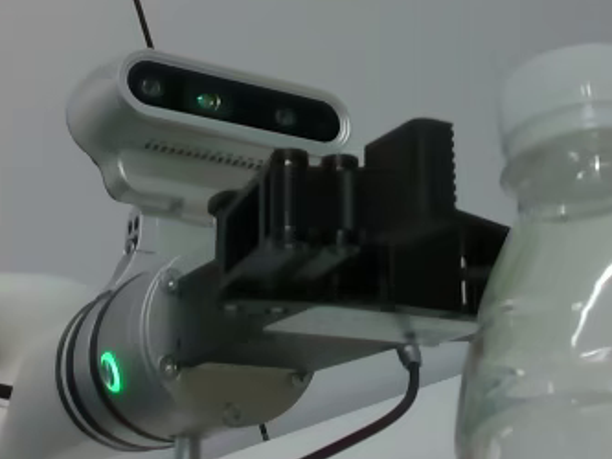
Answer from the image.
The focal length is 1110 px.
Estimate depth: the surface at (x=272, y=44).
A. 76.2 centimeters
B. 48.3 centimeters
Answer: A. 76.2 centimeters
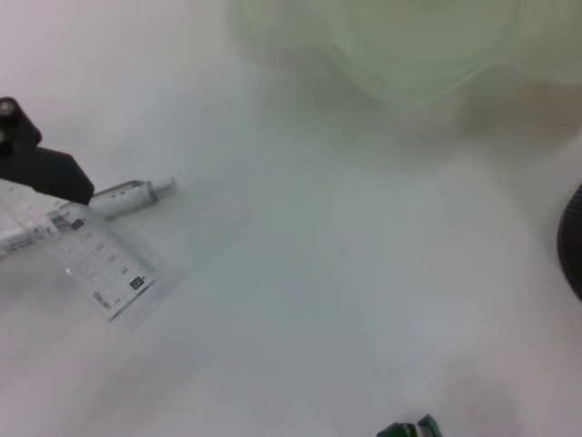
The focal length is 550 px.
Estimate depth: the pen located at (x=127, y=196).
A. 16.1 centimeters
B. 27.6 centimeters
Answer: B. 27.6 centimeters
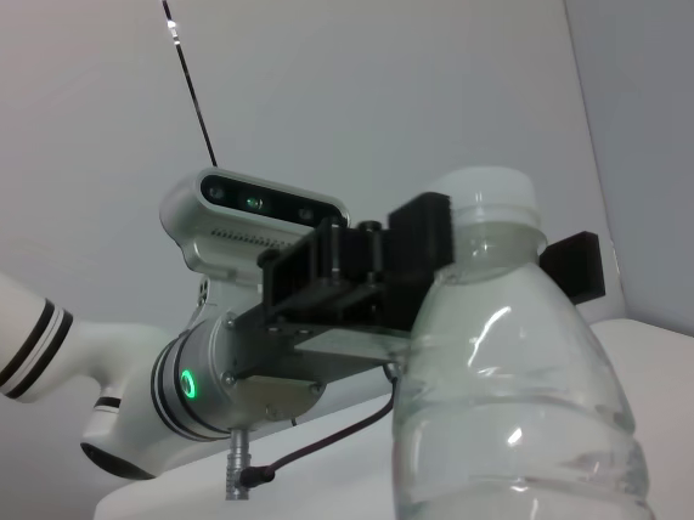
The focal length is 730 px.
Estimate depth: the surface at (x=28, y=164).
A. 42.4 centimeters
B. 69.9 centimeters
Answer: B. 69.9 centimeters
